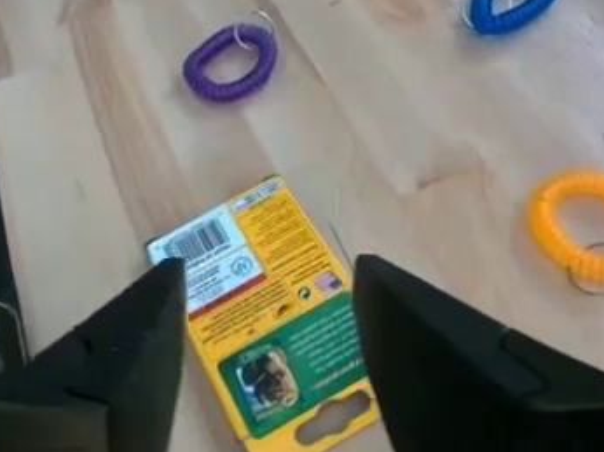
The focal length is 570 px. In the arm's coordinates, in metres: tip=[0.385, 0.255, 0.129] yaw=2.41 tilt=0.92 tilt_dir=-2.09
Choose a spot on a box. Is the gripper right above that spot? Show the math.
Box: at (271, 316)
Going straight down, the gripper lands at: (346, 408)
Error right in the picture ≈ -0.026 m
Error up in the picture ≈ 0.037 m
Picture right, in the arm's axes = (cos(yaw), sin(yaw)) = (cos(2.41), sin(2.41)) = (-0.744, 0.668)
Picture up, in the arm's axes = (-sin(yaw), cos(yaw)) = (-0.668, -0.744)
Move = error right × picture right + error up × picture up = -0.026 × (-0.744, 0.668) + 0.037 × (-0.668, -0.744) = (-0.005, -0.045) m
Target = tip + move = (0.385, 0.255) + (-0.005, -0.045) = (0.380, 0.210) m
Length of the move = √((-0.005)² + (-0.045)²) = 0.045 m
Lined up (within 0.02 m)? 0.045 ≥ 0.02, so no
